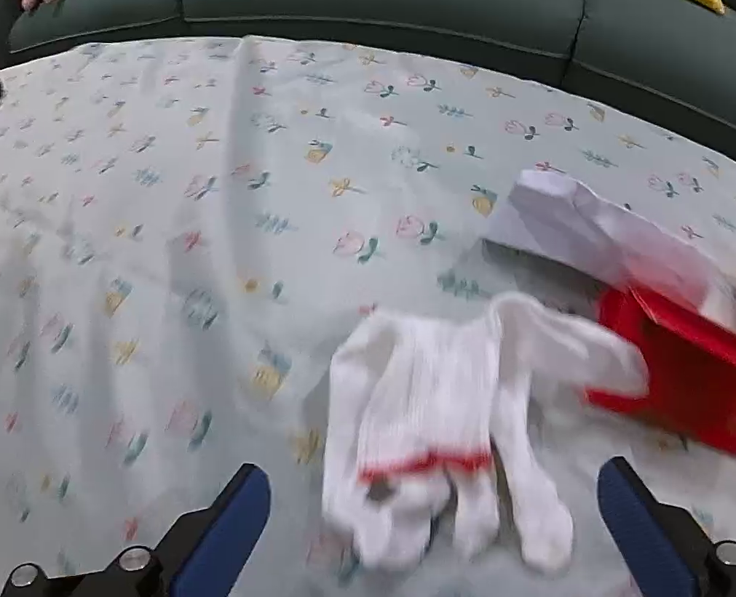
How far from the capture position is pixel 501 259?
8.10 inches

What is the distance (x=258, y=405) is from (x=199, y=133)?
0.184 metres

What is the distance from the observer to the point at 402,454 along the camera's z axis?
0.146 m

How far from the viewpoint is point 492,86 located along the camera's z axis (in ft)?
0.933

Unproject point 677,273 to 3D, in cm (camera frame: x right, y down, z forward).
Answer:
(13.6, -1.4, 16.5)

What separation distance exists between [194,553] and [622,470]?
0.100m

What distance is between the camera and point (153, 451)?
0.530 feet

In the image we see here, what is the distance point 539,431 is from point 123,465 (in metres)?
0.173

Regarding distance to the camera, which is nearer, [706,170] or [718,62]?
[706,170]

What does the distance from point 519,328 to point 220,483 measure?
127 millimetres

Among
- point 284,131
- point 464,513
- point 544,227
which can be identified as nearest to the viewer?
point 464,513

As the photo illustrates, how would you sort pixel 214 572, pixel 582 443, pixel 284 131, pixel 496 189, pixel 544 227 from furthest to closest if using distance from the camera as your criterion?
1. pixel 284 131
2. pixel 496 189
3. pixel 544 227
4. pixel 582 443
5. pixel 214 572

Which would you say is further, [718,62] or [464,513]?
[718,62]

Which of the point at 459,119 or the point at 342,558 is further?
the point at 459,119

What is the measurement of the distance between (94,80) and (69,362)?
0.968 feet

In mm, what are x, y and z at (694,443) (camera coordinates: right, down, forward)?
(144, 63, 153)

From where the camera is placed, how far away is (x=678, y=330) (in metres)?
0.133

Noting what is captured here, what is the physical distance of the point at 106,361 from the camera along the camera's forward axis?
18.2 cm

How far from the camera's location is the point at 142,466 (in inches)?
6.22

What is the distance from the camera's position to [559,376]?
0.154 metres

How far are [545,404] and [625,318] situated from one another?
0.168ft

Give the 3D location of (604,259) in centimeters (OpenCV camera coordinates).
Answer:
(10.0, -1.8, 17.2)

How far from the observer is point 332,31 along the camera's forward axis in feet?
2.127
